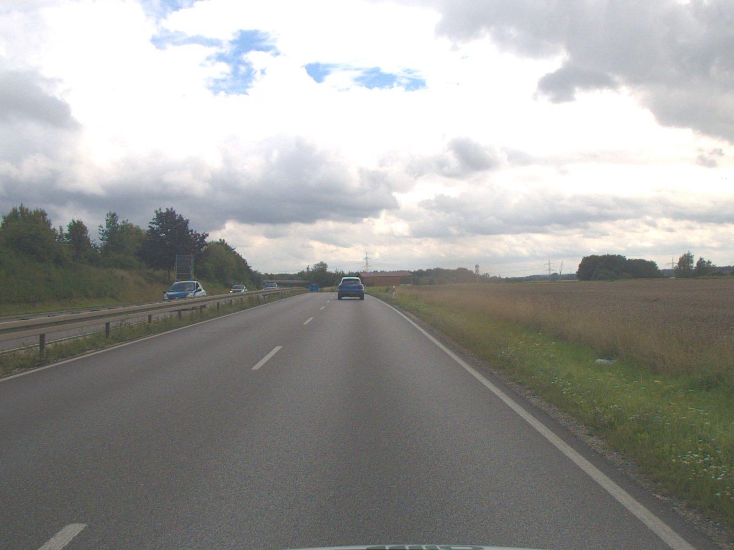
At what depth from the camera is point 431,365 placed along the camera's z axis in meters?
12.9

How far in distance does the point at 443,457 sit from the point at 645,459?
1705 millimetres

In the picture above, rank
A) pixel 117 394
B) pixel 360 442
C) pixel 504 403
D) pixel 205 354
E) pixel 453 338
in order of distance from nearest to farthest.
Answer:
pixel 360 442 → pixel 504 403 → pixel 117 394 → pixel 205 354 → pixel 453 338

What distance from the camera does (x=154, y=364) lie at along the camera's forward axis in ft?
43.7

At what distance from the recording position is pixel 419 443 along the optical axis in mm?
6910

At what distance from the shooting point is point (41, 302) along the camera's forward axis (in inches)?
2283

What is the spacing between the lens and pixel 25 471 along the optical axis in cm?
603

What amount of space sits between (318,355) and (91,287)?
201 ft

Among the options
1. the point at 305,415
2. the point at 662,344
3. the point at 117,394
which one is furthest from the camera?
the point at 662,344

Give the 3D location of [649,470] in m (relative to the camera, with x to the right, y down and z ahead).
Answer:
(2.25, 1.49, 5.85)

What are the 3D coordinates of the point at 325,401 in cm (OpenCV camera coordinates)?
(-51, 148, 911)

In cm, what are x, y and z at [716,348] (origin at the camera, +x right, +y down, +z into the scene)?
(581, 116, 1216)

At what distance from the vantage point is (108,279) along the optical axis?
77149 mm

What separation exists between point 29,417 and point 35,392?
81.6 inches

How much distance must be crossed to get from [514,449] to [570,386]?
3.33 m

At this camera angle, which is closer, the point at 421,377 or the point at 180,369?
the point at 421,377

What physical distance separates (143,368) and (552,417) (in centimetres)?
756

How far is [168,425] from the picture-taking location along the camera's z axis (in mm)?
7737

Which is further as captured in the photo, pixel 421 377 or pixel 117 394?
pixel 421 377

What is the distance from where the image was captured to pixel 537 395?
31.8 feet

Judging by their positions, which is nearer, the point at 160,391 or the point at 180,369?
the point at 160,391

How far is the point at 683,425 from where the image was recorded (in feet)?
22.4

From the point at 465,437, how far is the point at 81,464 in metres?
3.43
